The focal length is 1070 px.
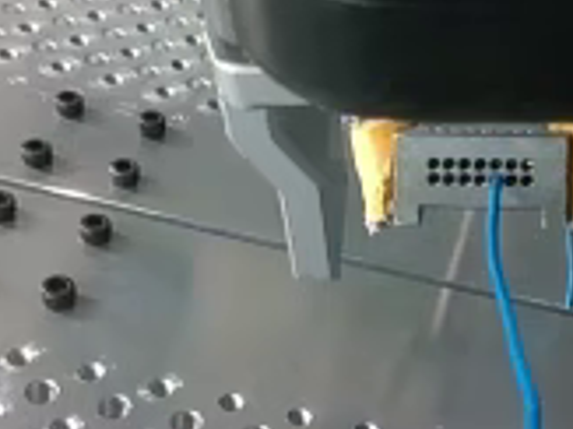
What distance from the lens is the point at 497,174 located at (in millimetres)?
268

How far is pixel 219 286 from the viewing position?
0.348 metres

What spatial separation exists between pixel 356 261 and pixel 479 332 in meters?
0.049

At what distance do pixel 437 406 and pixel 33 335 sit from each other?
0.119 metres

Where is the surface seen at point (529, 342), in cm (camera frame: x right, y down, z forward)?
(7.9, 4.2, 34.5)

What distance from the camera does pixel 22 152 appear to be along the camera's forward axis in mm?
379

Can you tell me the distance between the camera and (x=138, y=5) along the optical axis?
0.467 m

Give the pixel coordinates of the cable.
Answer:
(525,388)

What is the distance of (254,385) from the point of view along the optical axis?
0.319 metres

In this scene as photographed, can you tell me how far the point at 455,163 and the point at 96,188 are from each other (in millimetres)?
150

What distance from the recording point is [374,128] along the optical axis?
27.7 centimetres

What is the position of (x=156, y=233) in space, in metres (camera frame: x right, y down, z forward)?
(-0.042, 0.006, 0.362)

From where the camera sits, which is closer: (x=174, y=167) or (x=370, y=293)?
(x=370, y=293)

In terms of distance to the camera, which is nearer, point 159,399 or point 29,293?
point 159,399

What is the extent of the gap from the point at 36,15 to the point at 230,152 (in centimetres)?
10.9

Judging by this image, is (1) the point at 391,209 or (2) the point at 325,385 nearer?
(1) the point at 391,209

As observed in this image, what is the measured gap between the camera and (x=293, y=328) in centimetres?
33.7

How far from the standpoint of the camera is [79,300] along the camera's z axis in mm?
336
